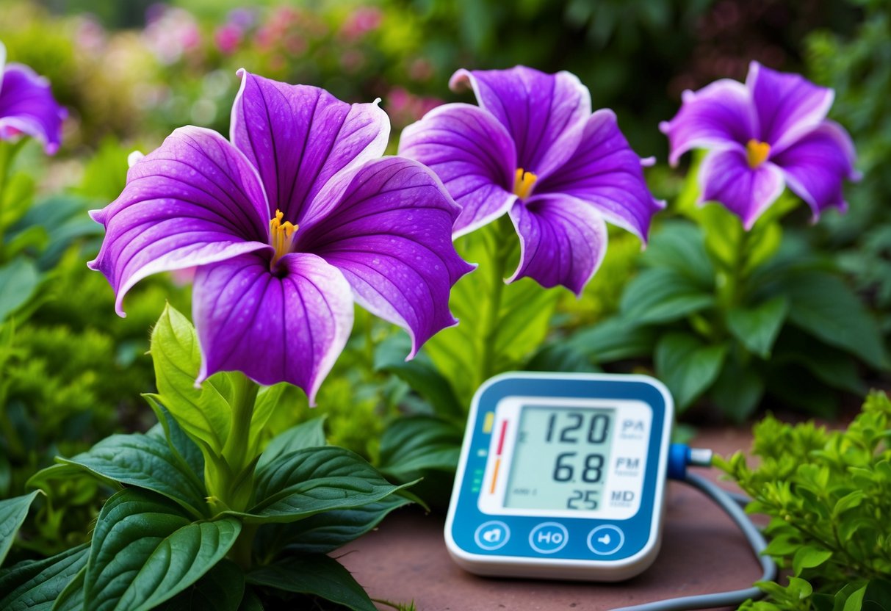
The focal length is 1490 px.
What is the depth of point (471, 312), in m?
0.951
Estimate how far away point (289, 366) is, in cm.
68.0
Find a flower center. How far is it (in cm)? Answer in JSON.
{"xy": [280, 236], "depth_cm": 73.4}
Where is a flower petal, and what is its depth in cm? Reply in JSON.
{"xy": [393, 244], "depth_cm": 73.4}
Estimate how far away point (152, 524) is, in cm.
73.2
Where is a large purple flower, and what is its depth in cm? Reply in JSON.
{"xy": [288, 230], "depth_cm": 73.4}
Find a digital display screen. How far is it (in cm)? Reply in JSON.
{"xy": [560, 459], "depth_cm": 88.3}
